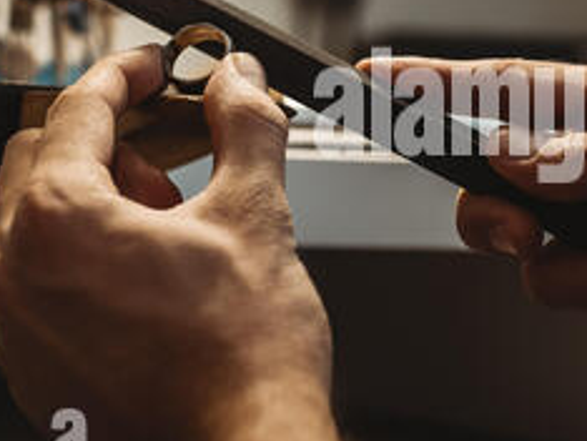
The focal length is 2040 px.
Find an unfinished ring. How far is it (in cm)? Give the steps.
Position in the image: (199, 41)
Edges: (169, 86), (214, 26)
Size in pixels = sqrt((214 - 169)^2 + (86 - 26)^2) = 75 px
Actual size: about 2.3 cm
Distance from the camera = focal length * actual size / size in pixels = 2040 * 2.3 / 75 = 62.6 cm
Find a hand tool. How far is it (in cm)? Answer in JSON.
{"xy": [304, 71], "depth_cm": 60.7}
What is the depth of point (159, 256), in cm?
54.5
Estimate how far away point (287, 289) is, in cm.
55.7
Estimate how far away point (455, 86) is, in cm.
68.8
